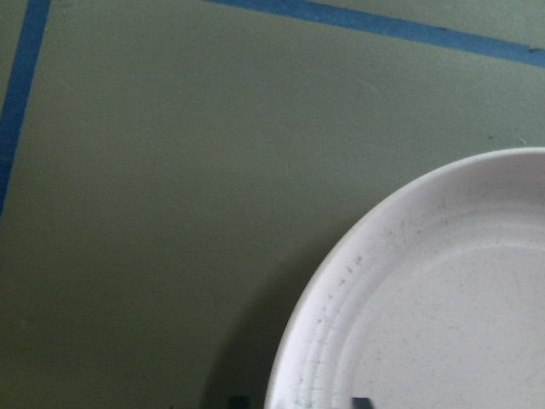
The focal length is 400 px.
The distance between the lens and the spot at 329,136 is 18.3 cm.
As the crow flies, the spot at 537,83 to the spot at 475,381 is 14.5 cm.
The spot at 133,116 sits 17.7 cm from the camera.
